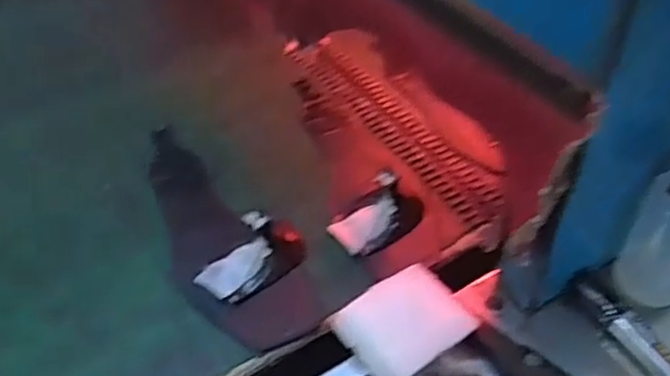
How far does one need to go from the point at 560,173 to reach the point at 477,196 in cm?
20.1

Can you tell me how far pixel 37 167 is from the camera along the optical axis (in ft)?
1.940

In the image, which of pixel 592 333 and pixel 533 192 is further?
pixel 592 333

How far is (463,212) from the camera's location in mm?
553

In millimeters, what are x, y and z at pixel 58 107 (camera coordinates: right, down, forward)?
(-263, -77, 658)

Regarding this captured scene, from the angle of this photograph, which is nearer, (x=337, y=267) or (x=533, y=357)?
(x=533, y=357)

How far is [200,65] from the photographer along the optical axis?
0.669 meters

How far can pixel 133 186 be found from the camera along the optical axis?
0.565 meters

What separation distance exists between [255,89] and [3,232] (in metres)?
0.247

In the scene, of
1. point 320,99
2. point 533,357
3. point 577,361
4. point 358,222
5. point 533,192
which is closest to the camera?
point 533,192

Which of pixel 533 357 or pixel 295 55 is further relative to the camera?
pixel 295 55

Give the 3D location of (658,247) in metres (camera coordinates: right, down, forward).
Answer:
(0.210, 0.039, 0.445)

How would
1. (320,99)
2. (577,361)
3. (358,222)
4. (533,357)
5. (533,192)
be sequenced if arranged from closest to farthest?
(533,192)
(533,357)
(577,361)
(358,222)
(320,99)

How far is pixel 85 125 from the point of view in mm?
628

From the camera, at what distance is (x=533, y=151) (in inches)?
14.69

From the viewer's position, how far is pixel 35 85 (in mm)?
678

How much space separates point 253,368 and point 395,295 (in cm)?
11.0

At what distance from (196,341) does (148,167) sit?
174 millimetres

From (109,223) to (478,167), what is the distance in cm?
30.5

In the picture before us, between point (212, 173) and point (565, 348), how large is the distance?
1.002 feet

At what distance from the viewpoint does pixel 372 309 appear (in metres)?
0.434

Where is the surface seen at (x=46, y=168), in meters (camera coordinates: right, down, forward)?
(-0.246, -0.016, 0.589)

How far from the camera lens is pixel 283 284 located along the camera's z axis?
1.645ft
